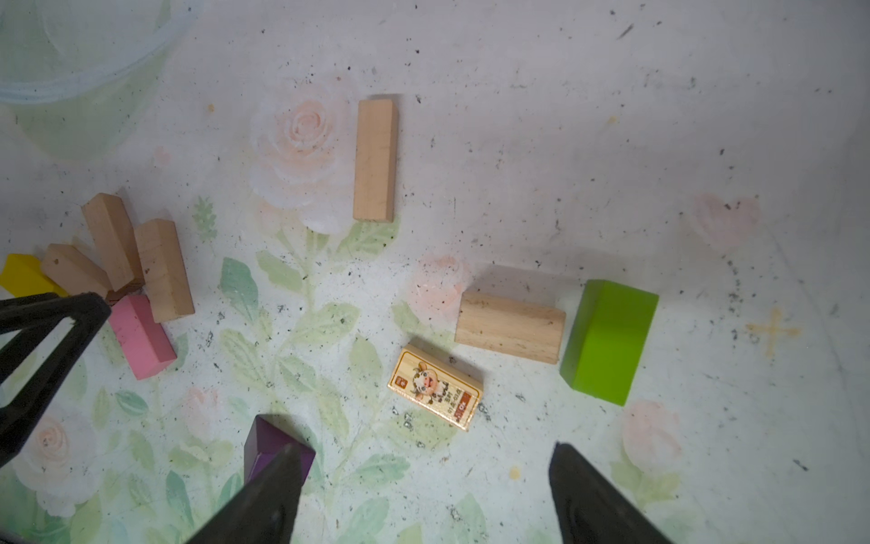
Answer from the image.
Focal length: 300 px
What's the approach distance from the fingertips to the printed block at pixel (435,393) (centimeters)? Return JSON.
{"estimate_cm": 9}
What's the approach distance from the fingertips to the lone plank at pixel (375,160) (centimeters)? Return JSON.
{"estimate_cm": 16}
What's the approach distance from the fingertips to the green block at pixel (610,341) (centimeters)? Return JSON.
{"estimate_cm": 7}
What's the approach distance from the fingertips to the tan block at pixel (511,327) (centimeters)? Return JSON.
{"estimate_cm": 9}
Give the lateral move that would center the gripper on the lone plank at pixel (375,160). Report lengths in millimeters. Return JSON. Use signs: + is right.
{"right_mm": -32}
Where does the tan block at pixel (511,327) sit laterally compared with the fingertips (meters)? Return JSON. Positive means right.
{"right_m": 0.05}
